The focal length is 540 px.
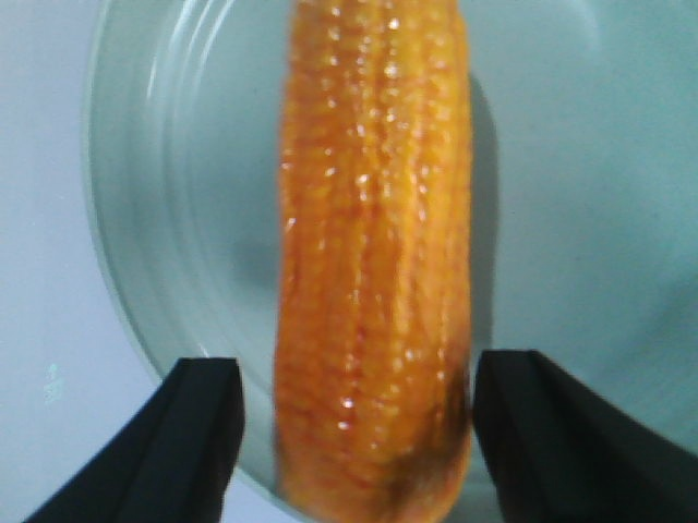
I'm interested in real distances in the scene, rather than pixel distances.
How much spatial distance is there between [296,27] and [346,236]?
50 mm

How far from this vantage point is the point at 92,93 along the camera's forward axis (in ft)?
0.51

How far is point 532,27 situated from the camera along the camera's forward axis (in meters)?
0.13

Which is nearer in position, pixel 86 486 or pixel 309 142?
pixel 86 486

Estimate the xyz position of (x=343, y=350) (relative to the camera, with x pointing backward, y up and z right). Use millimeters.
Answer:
(-114, -22, -1)

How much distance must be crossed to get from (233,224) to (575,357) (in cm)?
10.6

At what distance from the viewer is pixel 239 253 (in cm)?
17.1

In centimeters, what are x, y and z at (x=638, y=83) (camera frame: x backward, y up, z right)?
(-12.7, 3.9, 6.9)

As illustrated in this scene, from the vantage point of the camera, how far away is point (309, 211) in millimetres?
117

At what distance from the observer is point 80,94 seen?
0.636ft

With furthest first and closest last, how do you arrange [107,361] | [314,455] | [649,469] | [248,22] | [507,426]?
[107,361], [248,22], [314,455], [507,426], [649,469]

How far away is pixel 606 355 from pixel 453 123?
0.07 meters

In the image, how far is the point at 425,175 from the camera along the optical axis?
11.1 centimetres

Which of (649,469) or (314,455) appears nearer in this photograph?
(649,469)

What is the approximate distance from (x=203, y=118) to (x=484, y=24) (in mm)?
86

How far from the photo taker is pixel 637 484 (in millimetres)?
74

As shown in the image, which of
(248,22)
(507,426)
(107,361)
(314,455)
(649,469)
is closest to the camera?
(649,469)

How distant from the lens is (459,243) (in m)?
0.12

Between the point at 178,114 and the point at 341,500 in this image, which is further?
the point at 178,114

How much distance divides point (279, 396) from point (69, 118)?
13.8 centimetres

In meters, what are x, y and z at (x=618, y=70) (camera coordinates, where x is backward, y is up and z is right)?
(-0.128, 0.042, 0.065)

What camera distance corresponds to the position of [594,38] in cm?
12.9

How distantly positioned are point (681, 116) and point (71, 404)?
229 millimetres
